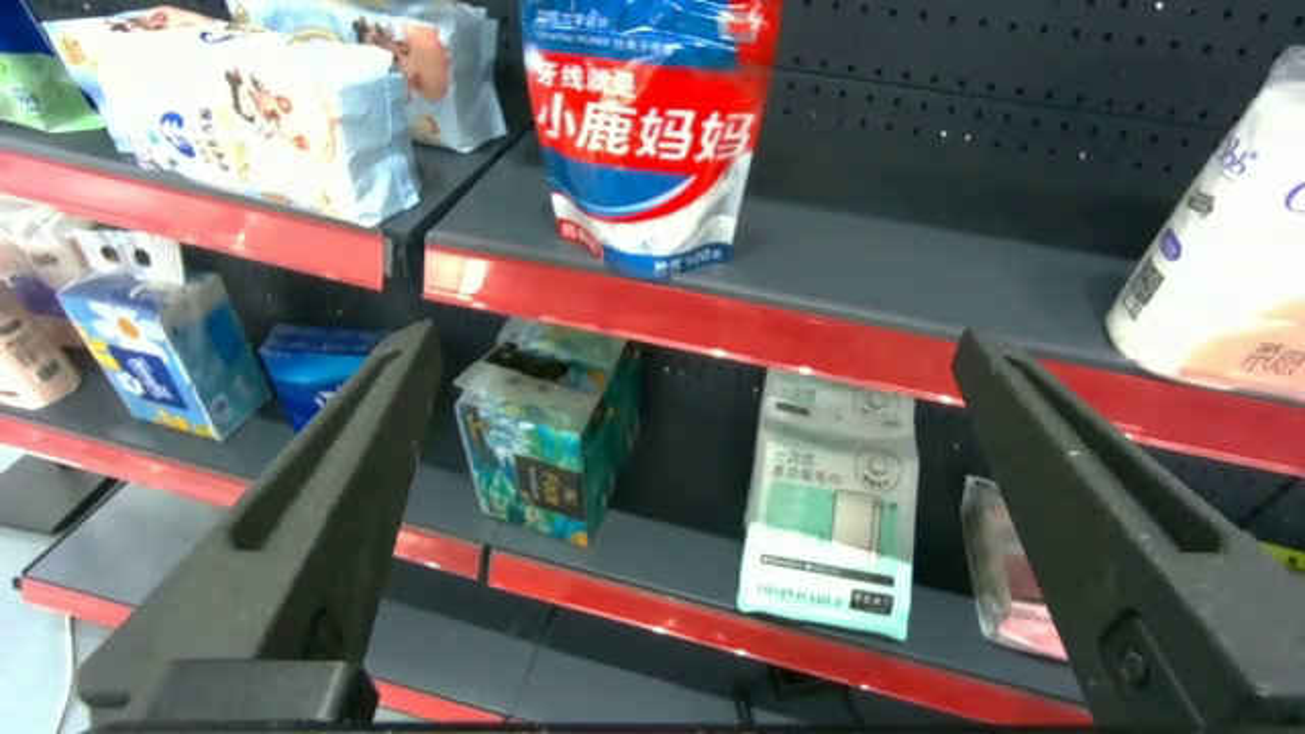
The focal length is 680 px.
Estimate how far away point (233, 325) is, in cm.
77.8
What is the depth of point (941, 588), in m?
0.733
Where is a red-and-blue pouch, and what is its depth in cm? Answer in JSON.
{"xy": [651, 123], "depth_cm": 38.6}
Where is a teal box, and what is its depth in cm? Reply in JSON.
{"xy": [543, 427], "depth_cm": 61.2}
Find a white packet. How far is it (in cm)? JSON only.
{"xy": [834, 500], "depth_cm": 69.2}
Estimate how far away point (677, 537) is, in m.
0.747
